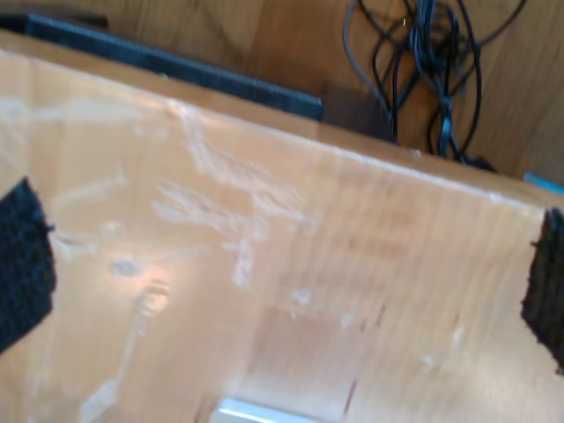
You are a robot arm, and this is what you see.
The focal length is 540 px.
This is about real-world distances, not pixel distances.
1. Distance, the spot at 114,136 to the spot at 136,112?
13 mm
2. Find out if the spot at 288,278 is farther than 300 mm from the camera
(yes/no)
no
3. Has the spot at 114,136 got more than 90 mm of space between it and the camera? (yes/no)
yes
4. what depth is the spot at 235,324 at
221 mm
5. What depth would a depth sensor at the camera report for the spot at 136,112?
202 mm
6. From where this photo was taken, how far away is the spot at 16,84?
203 mm
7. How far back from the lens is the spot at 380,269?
212 mm
